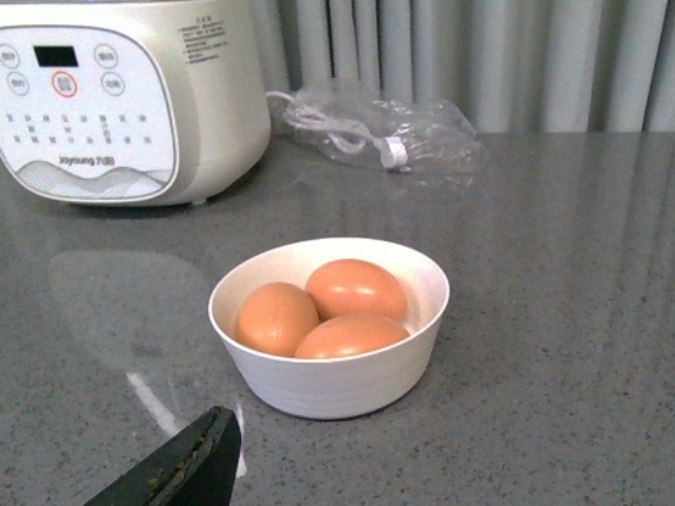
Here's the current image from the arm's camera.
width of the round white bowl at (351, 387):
10.3 cm
